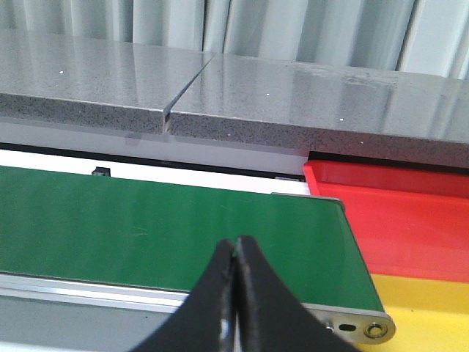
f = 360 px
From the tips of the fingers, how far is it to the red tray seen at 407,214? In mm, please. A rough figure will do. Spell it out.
Four hundred fifty millimetres
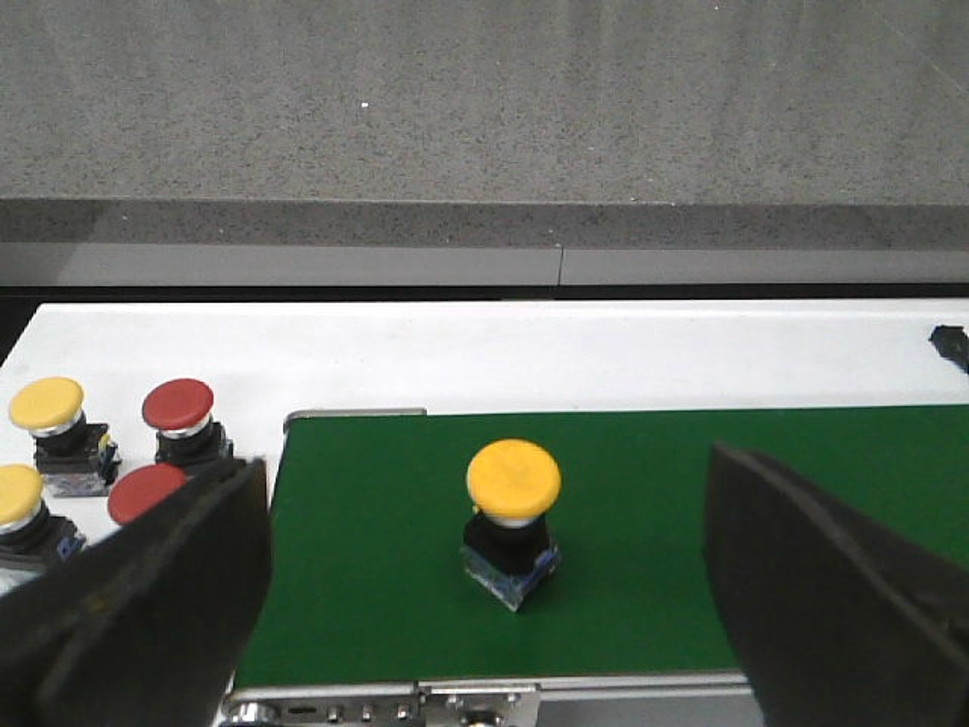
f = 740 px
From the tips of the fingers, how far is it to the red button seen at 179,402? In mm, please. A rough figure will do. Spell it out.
Three hundred forty-eight millimetres
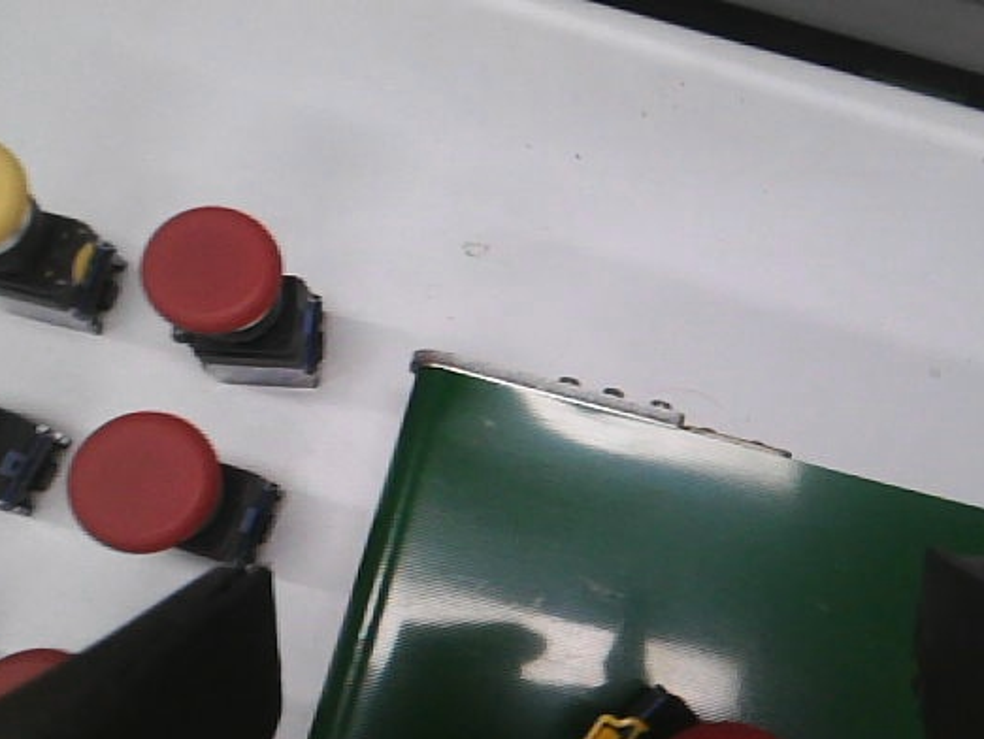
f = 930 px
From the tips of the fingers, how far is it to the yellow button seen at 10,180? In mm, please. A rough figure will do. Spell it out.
Two hundred thirty-six millimetres
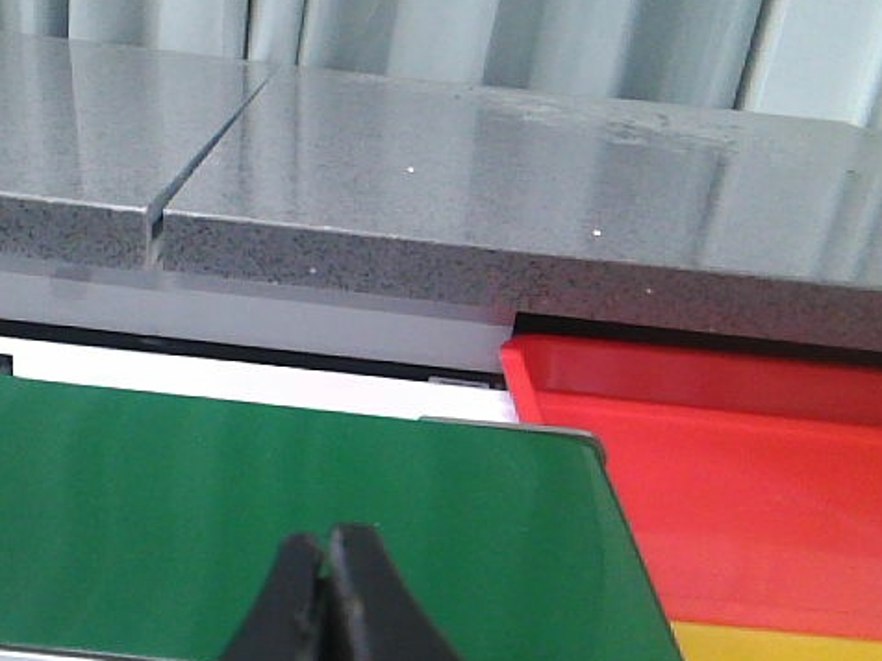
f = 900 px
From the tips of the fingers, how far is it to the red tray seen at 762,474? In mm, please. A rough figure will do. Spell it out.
Four hundred forty-eight millimetres
